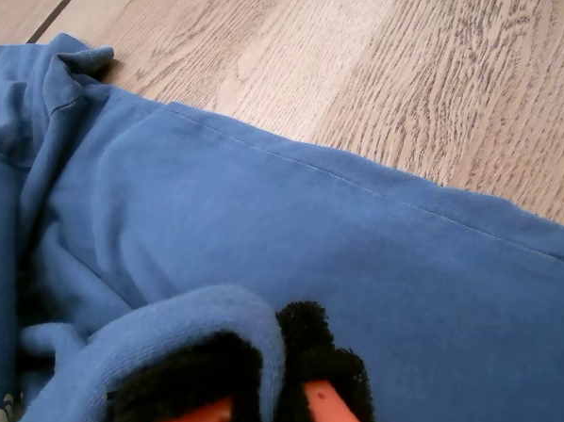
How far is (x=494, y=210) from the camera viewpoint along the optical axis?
0.411 ft

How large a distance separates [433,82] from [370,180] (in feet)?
0.184

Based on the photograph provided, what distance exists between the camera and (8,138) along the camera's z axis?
0.585 feet

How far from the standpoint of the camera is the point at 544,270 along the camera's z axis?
0.388 feet

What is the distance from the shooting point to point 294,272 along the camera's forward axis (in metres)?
0.135

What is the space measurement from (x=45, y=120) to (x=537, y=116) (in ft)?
0.813

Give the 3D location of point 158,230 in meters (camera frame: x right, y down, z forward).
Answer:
(-0.061, 0.010, 0.154)

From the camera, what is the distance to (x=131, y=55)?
8.14 inches

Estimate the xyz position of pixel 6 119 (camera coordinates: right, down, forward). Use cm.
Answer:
(-17.2, -5.7, 18.3)

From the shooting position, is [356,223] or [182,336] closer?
[182,336]

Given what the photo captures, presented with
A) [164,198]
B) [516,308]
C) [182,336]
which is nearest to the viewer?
[182,336]

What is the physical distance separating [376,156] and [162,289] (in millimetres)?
114

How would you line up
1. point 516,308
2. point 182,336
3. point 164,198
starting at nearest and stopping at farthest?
point 182,336 < point 516,308 < point 164,198

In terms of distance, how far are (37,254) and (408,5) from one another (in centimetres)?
23.5

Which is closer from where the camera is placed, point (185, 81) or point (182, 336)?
point (182, 336)

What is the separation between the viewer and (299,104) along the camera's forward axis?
0.545 ft

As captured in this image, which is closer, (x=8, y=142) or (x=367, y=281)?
(x=367, y=281)

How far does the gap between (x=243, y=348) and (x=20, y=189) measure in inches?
6.85

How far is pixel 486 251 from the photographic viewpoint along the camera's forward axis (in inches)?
4.87

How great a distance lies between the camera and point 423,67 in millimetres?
157

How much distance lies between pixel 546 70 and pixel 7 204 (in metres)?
0.264

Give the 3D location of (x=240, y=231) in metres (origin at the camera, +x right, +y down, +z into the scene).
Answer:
(-0.019, 0.009, 0.145)

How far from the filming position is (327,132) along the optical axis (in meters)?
0.157
